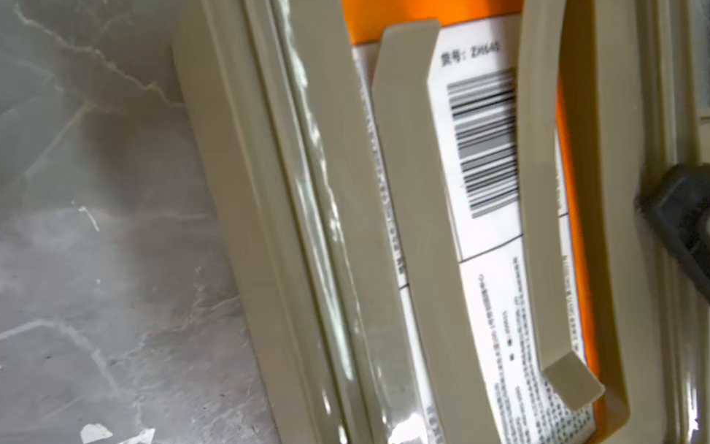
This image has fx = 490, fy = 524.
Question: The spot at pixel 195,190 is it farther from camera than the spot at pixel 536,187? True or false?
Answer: true

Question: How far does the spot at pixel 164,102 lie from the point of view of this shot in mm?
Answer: 169mm

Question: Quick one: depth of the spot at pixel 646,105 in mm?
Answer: 146mm

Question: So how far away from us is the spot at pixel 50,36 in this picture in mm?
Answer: 153mm

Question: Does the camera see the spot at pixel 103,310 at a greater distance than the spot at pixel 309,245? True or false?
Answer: true

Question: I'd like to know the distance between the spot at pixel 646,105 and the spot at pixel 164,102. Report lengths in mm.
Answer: 150mm

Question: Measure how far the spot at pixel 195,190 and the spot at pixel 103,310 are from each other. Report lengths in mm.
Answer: 50mm

